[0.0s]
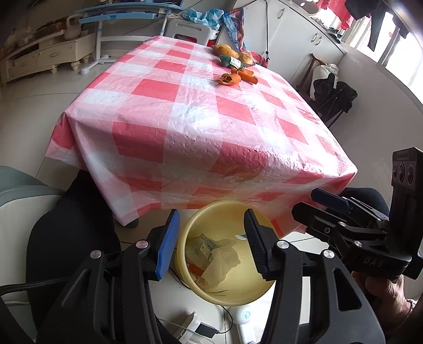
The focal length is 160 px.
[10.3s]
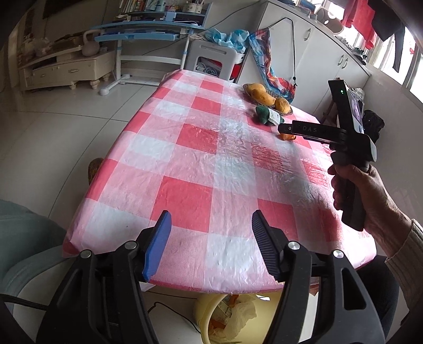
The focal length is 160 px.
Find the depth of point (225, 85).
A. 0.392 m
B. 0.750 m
A
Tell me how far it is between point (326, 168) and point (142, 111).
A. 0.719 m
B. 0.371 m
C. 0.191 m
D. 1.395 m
B
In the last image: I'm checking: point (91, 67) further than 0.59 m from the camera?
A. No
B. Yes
B
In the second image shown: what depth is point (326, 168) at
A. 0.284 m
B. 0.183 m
A
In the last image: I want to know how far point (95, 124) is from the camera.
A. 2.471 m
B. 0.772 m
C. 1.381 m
B
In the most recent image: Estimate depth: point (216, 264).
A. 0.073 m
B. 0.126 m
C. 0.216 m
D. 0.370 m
B
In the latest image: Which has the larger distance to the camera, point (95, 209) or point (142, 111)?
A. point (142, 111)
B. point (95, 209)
A
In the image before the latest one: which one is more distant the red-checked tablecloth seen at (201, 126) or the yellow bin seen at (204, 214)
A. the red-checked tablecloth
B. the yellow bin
B
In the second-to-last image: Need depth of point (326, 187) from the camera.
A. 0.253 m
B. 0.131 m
A
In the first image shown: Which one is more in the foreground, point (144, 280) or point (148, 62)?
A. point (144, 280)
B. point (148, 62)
A
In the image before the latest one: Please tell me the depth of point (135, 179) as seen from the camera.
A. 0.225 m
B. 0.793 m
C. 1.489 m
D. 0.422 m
A
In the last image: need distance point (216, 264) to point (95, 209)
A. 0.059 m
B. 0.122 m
B
